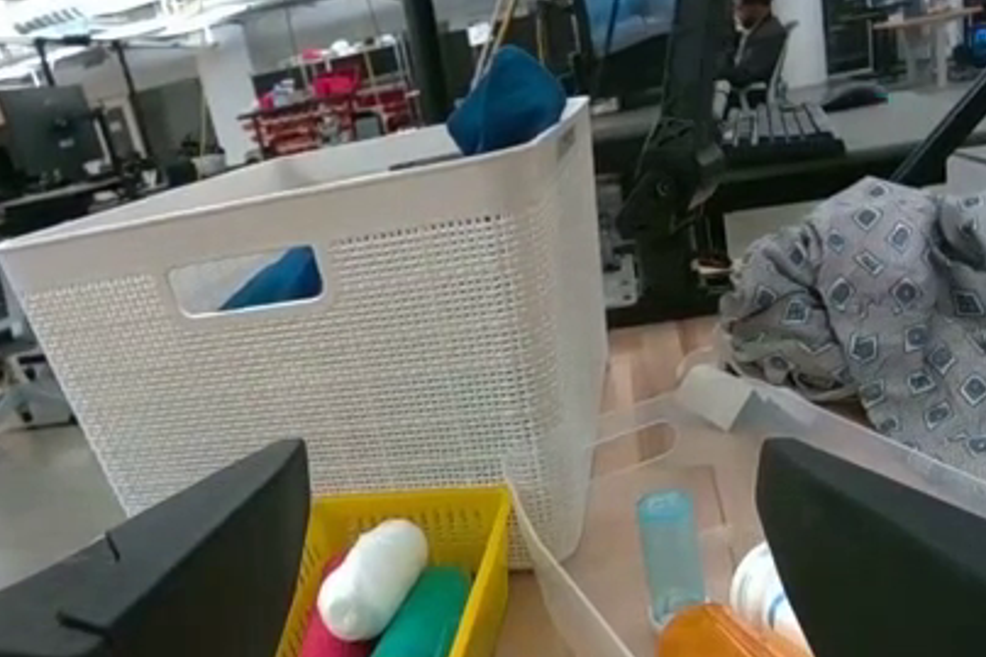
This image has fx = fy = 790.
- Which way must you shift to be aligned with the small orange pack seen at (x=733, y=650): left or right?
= right
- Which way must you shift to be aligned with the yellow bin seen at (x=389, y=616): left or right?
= left
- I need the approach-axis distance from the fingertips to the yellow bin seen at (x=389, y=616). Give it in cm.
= 17.6
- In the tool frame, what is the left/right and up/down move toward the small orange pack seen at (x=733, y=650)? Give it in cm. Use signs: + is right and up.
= [8.2, -14.2]
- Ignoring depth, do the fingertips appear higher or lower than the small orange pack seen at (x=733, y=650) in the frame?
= higher
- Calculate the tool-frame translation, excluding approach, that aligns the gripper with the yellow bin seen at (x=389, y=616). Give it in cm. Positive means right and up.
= [-4.3, -17.3]
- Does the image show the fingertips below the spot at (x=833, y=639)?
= no
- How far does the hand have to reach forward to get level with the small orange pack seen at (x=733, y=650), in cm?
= 12.2
